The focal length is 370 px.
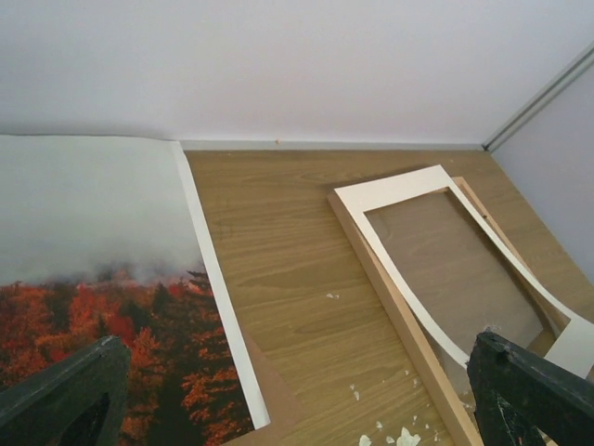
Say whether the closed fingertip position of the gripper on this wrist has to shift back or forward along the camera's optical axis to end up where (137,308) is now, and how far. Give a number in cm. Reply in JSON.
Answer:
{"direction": "forward", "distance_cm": 28.1}

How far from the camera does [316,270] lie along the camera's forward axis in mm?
498

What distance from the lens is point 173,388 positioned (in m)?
0.347

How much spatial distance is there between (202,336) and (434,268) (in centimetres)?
39.1

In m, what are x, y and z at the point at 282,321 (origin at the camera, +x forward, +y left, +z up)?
(0.435, 0.016, -0.113)

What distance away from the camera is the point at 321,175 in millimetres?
612

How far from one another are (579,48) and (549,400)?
95.6 centimetres

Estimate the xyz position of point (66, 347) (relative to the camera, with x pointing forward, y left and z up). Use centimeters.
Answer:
(33.2, 21.2, -11.2)

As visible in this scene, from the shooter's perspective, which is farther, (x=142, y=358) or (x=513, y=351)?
(x=142, y=358)

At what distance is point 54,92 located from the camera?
410 millimetres

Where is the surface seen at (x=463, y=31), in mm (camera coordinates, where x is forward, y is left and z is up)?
(570, -265, 309)

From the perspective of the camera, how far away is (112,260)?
0.394m

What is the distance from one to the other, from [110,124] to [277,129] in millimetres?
251

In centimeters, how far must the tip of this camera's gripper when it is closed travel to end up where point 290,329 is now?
35.0

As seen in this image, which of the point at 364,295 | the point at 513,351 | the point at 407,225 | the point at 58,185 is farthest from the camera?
the point at 407,225

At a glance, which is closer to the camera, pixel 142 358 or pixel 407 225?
pixel 142 358

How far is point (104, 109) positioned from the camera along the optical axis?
452 mm

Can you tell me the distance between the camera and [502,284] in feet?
2.111

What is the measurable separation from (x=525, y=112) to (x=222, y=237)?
824 millimetres

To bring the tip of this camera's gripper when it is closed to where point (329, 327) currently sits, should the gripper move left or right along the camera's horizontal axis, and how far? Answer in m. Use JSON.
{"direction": "right", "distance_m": 0.042}

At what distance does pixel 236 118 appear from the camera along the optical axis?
551 millimetres

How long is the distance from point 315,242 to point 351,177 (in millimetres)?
174

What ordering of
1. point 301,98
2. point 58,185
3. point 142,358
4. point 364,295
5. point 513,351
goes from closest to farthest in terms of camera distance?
1. point 513,351
2. point 142,358
3. point 58,185
4. point 364,295
5. point 301,98

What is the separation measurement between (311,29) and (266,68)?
0.076 m

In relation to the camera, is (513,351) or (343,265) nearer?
(513,351)

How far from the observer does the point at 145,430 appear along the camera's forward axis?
320mm

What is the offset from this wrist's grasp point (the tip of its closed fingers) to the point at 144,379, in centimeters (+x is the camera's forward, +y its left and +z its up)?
(24.7, 14.4, -11.0)
